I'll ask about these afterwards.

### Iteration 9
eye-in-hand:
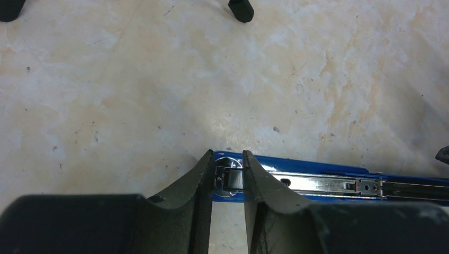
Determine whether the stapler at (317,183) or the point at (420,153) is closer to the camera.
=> stapler at (317,183)
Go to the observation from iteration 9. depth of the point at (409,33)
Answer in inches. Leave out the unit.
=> 10.0

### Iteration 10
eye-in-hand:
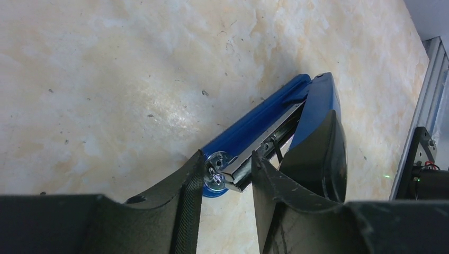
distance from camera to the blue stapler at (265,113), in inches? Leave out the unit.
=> 7.6
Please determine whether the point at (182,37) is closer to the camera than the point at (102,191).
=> No
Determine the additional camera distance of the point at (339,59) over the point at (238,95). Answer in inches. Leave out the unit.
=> 3.2
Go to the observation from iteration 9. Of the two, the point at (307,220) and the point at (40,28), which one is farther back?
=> point at (40,28)
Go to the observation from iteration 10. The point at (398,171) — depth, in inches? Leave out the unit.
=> 13.4
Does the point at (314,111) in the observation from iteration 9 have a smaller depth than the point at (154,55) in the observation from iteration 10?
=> No
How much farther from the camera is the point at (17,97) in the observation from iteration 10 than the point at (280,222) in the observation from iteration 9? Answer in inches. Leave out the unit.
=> 2.4
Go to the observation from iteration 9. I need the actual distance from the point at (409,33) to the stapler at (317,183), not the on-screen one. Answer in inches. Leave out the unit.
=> 8.5
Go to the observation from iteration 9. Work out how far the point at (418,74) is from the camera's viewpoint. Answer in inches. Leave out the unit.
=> 9.8
